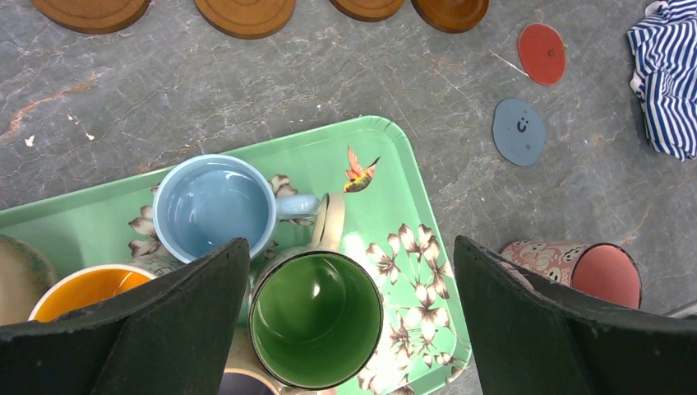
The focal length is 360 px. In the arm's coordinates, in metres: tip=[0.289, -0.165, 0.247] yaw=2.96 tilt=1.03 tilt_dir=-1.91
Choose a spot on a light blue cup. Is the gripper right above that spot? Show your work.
Light blue cup: pixel (216, 205)
Where the gripper would land: (306, 244)
Gap right in the picture ≈ -0.080 m
Gap up in the picture ≈ 0.039 m
Picture right, in the arm's axes = (cos(yaw), sin(yaw)) = (cos(2.96), sin(2.96)) = (-0.984, 0.181)
Picture up, in the arm's axes = (-sin(yaw), cos(yaw)) = (-0.181, -0.984)
Move = gap right · picture right + gap up · picture up = -0.080 · (-0.984, 0.181) + 0.039 · (-0.181, -0.984) = (0.072, -0.053) m
Goal = tip + move = (0.289, -0.165) + (0.072, -0.053) = (0.361, -0.218) m
Distance to move = √(0.072² + (-0.053)²) = 0.089 m
Lined up (within 0.02 m)? 0.089 ≥ 0.02, so no
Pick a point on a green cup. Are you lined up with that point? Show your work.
Green cup: pixel (316, 310)
Where the gripper would land: (306, 244)
Gap right in the picture ≈ 0.019 m
Gap up in the picture ≈ -0.067 m
Picture right, in the arm's axes = (cos(yaw), sin(yaw)) = (cos(2.96), sin(2.96)) = (-0.984, 0.181)
Picture up, in the arm's axes = (-sin(yaw), cos(yaw)) = (-0.181, -0.984)
Move = gap right · picture right + gap up · picture up = 0.019 · (-0.984, 0.181) + (-0.067) · (-0.181, -0.984) = (-0.007, 0.069) m
Goal = tip + move = (0.289, -0.165) + (-0.007, 0.069) = (0.282, -0.096) m
Distance to move = √((-0.007)² + 0.069²) = 0.069 m
Lined up (within 0.02 m)? 0.069 ≥ 0.02, so no
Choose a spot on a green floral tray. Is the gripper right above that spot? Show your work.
Green floral tray: pixel (88, 226)
Where the gripper would land: (306, 244)
Gap right in the picture ≈ -0.192 m
Gap up in the picture ≈ 0.018 m
Picture right, in the arm's axes = (cos(yaw), sin(yaw)) = (cos(2.96), sin(2.96)) = (-0.984, 0.181)
Picture up, in the arm's axes = (-sin(yaw), cos(yaw)) = (-0.181, -0.984)
Move = gap right · picture right + gap up · picture up = -0.192 · (-0.984, 0.181) + 0.018 · (-0.181, -0.984) = (0.186, -0.052) m
Goal = tip + move = (0.289, -0.165) + (0.186, -0.052) = (0.475, -0.217) m
Distance to move = √(0.186² + (-0.052)²) = 0.193 m
Lined up (within 0.02 m)? 0.193 ≥ 0.02, so no
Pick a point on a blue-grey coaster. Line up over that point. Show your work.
Blue-grey coaster: pixel (519, 123)
Where the gripper would land: (306, 244)
Gap right in the picture ≈ 0.287 m
Gap up in the picture ≈ 0.153 m
Picture right, in the arm's axes = (cos(yaw), sin(yaw)) = (cos(2.96), sin(2.96)) = (-0.984, 0.181)
Picture up, in the arm's axes = (-sin(yaw), cos(yaw)) = (-0.181, -0.984)
Move = gap right · picture right + gap up · picture up = 0.287 · (-0.984, 0.181) + 0.153 · (-0.181, -0.984) = (-0.310, -0.099) m
Goal = tip + move = (0.289, -0.165) + (-0.310, -0.099) = (-0.021, -0.264) m
Distance to move = √((-0.310)² + (-0.099)²) = 0.325 m
Lined up before moving (within 0.02 m)? 0.325 ≥ 0.02, so no
